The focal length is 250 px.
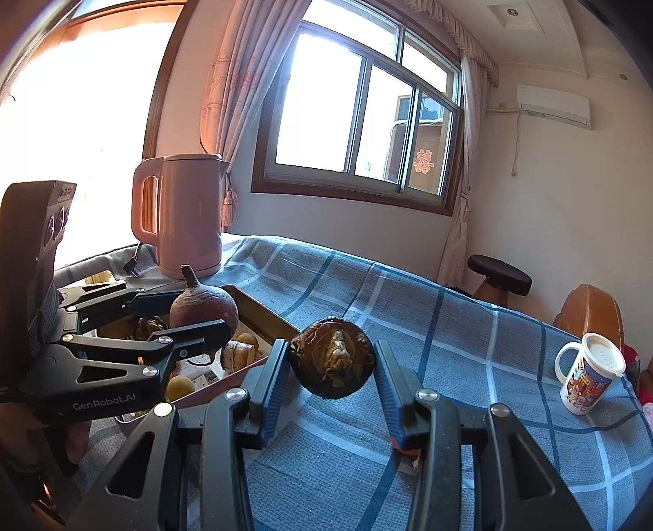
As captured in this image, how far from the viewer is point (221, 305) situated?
0.155 meters

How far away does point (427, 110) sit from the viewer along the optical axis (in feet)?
5.339

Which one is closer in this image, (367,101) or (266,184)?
(266,184)

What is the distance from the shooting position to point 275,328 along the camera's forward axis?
28.1 cm

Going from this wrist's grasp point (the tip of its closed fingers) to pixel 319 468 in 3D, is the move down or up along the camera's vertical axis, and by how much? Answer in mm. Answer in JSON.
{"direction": "down", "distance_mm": 111}

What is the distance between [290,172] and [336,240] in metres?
0.501

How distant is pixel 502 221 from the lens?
6.294 feet

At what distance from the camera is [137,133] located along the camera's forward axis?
700 millimetres

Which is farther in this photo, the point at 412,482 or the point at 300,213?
the point at 300,213

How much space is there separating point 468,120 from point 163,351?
246.4 cm

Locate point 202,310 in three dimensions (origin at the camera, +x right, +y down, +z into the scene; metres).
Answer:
(-0.081, 0.018, 0.145)

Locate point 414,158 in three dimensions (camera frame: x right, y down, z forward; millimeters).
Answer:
(689, -992, 1767)

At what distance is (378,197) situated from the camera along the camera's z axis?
1556mm

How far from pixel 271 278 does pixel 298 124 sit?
1.121 meters

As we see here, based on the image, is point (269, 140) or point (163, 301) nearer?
point (163, 301)

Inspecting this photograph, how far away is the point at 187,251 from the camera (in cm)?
40.2

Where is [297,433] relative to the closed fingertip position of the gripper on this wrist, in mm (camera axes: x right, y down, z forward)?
(-29, 95, 57)

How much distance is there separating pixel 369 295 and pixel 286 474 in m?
0.299

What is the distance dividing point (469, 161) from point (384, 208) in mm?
1081

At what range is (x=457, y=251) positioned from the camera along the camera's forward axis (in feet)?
7.008

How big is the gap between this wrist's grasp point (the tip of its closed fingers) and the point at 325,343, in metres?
0.022

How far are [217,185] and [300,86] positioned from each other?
1.104 metres

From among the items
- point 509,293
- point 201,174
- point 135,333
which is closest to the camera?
point 135,333

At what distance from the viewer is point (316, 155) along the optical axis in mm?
1322

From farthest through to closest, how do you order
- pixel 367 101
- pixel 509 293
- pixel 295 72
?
pixel 509 293
pixel 367 101
pixel 295 72

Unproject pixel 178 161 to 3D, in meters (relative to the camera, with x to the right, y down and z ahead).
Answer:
(-0.254, -0.203, 0.332)

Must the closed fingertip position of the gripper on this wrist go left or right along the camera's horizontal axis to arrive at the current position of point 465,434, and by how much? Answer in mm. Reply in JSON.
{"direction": "right", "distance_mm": 42}
